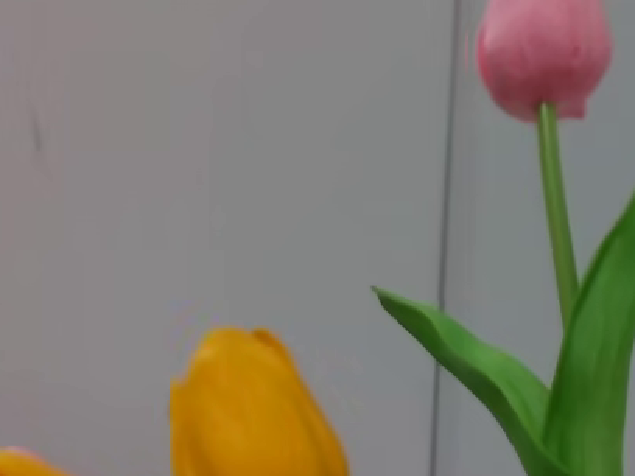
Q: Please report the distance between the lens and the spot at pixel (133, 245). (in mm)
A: 704 mm
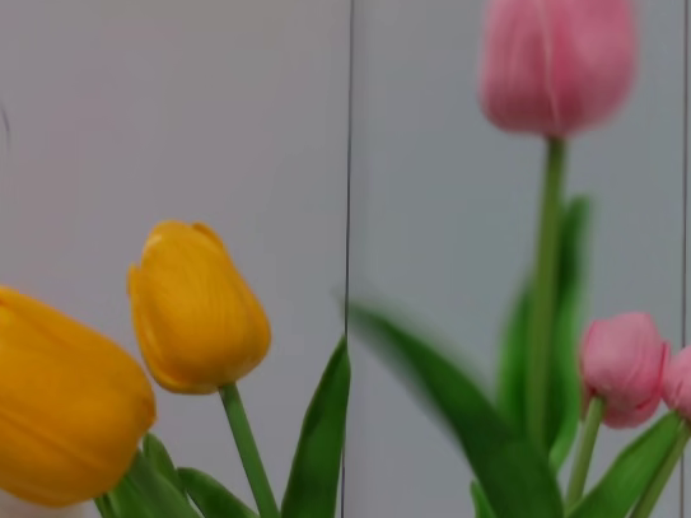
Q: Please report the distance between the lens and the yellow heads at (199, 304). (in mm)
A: 196 mm
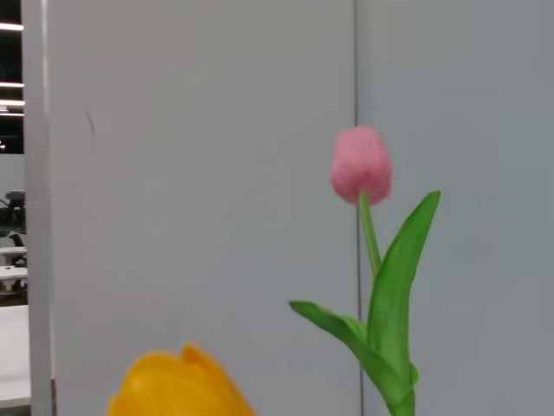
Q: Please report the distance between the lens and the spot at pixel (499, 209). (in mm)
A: 511 mm
